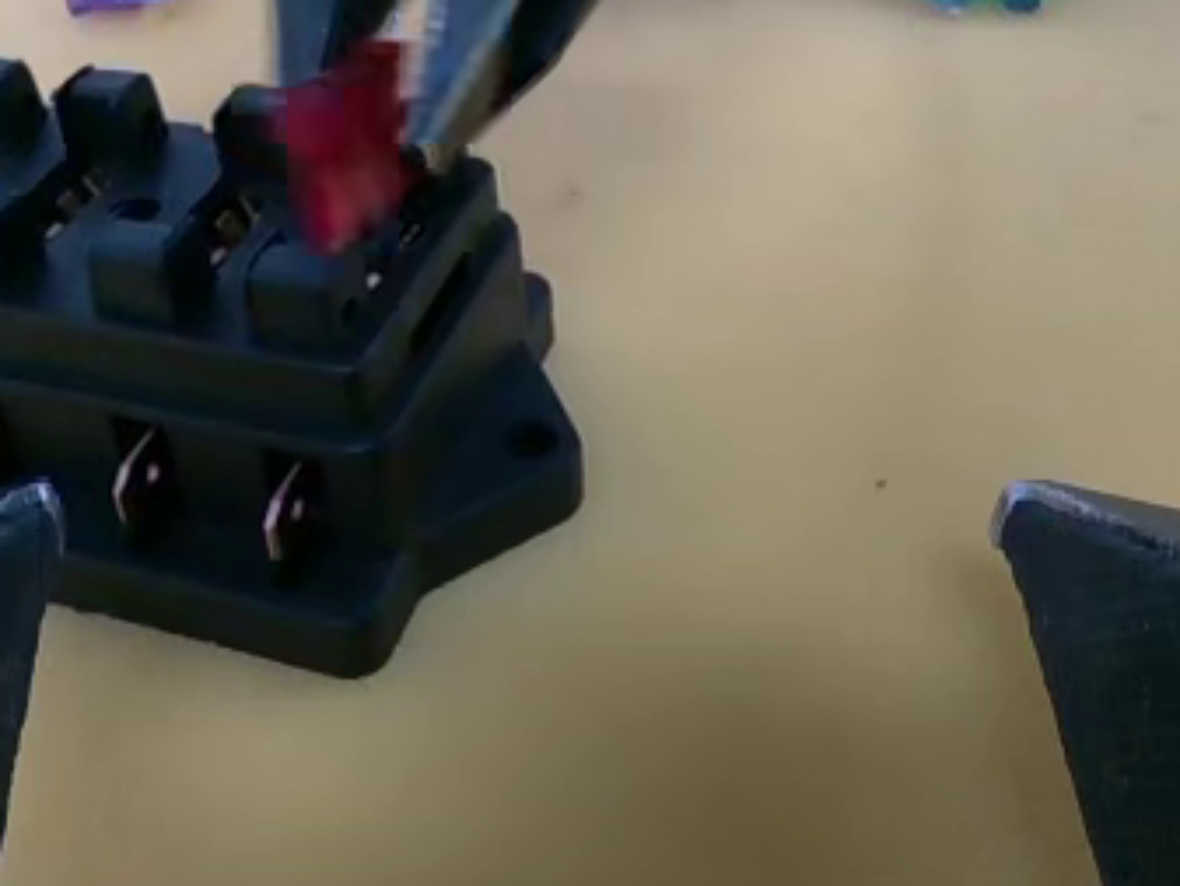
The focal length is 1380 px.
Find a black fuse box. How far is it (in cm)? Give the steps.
Pixel: (285, 439)
Edges: (114, 613), (252, 88)
Span in pixels = √((252 - 114)² + (613 - 88)²) = 543 px
True span ≈ 5.0 cm
Distance from the camera = focal length · true span / span in pixels = 1380 · 5.0 / 543 = 12.7 cm
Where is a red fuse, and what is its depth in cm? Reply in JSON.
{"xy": [348, 162], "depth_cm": 11.8}
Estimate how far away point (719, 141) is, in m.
0.179
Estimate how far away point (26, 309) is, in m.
0.122
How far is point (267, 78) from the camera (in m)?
0.206
